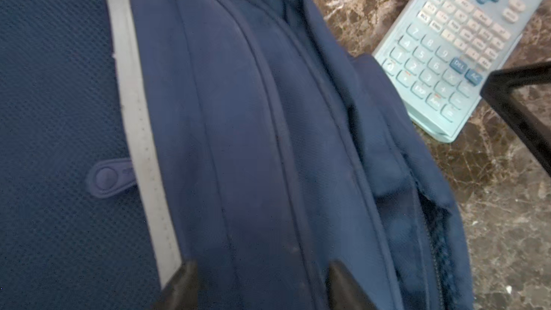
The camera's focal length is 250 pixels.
Q1. In the wrist camera image, does the bag at (285, 171) need to be moved right or left to be at the grey calculator?
A1. right

Q2. If the robot picked up the bag at (285, 171), which way would it have to carry it in the image to reach the grey calculator, down or up?
A2. up

Q3. Relative to where the grey calculator is, is the bag at (285, 171) closer to the lens or farther from it?
A3. closer

